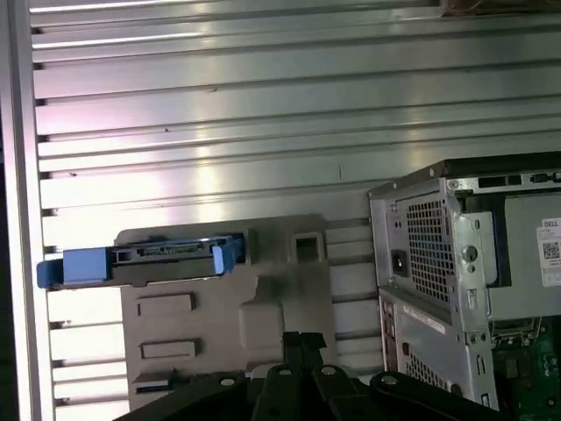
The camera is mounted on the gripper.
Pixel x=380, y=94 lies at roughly 0.382 metres from the camera.
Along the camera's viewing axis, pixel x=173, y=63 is 0.379 metres out.
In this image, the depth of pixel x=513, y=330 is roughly 0.352 metres.
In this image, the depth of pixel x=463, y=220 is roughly 0.204 metres.
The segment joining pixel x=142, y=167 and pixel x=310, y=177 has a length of 0.182 metres.
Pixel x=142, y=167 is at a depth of 0.375 metres.
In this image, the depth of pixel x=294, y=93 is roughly 0.380 metres.
